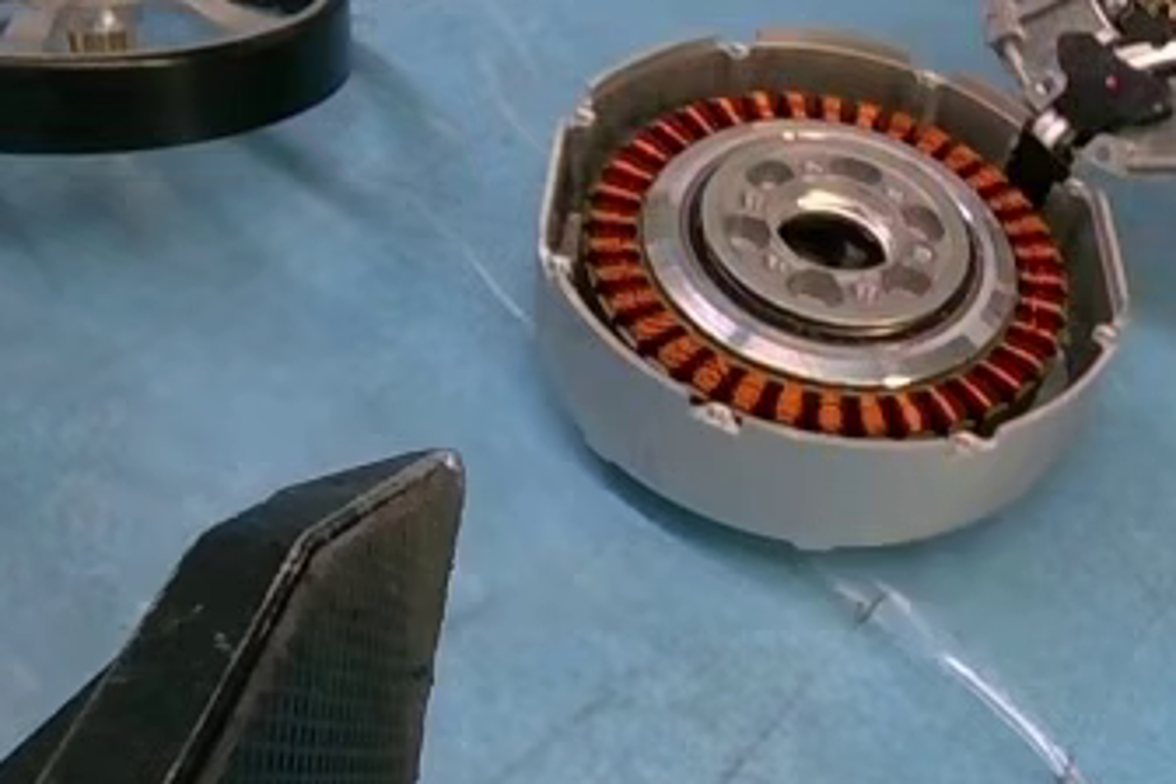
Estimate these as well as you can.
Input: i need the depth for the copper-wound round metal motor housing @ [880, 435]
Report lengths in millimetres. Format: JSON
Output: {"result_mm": 194}
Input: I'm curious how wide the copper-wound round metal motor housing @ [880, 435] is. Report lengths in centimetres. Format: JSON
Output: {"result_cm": 8.7}
